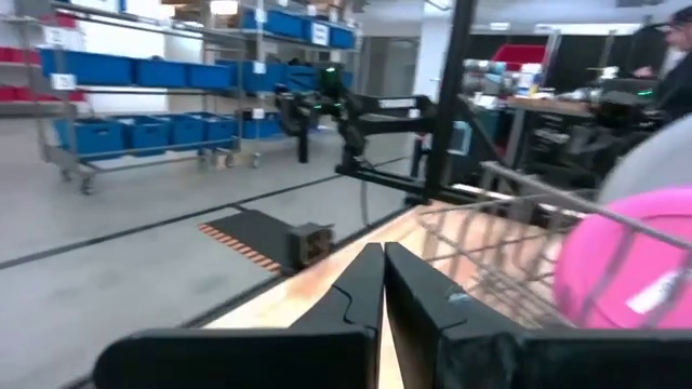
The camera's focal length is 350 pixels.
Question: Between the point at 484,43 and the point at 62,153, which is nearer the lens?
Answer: the point at 62,153

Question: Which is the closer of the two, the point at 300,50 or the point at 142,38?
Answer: the point at 142,38

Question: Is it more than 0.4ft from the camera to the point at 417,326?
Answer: nope

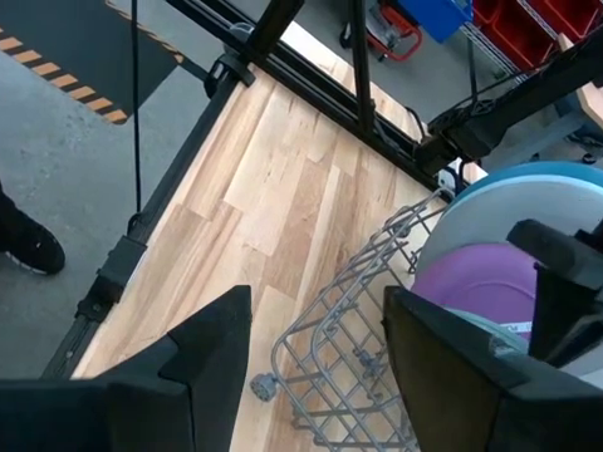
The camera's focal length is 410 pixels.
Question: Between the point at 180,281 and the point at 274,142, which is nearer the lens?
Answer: the point at 180,281

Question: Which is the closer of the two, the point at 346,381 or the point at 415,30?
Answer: the point at 346,381

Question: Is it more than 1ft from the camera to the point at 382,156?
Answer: yep

